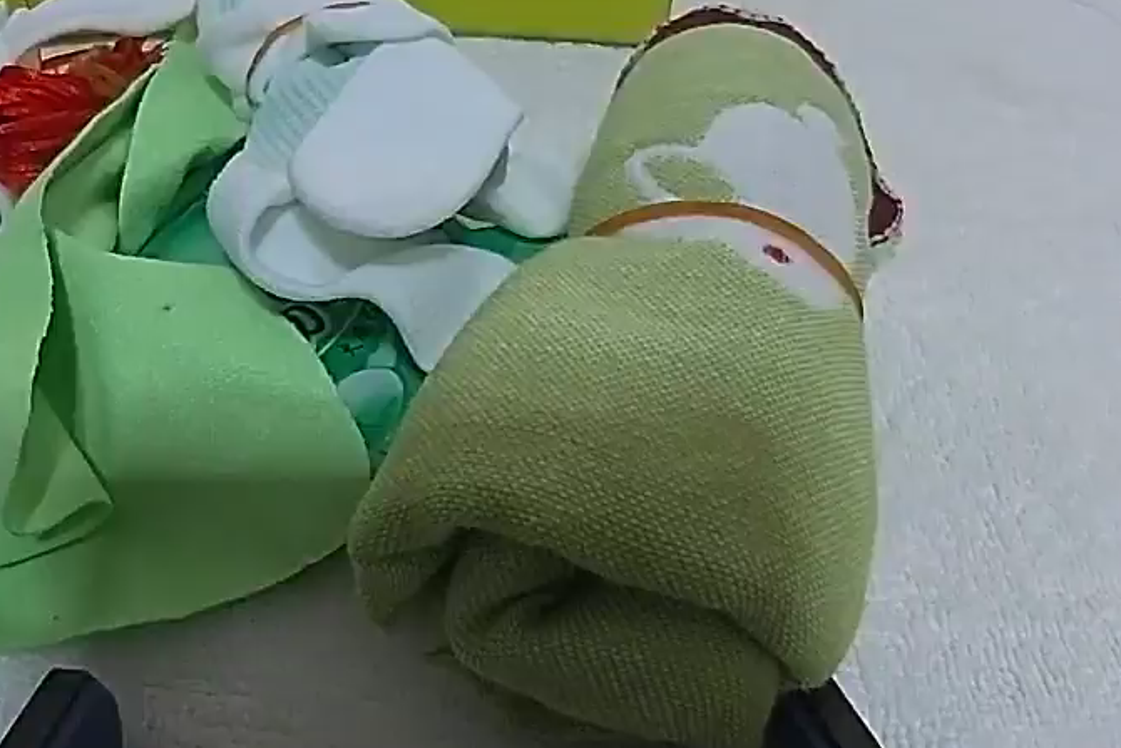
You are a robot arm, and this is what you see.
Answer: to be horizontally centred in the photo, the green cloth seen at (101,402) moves right.
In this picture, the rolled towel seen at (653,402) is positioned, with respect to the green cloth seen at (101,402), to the right.
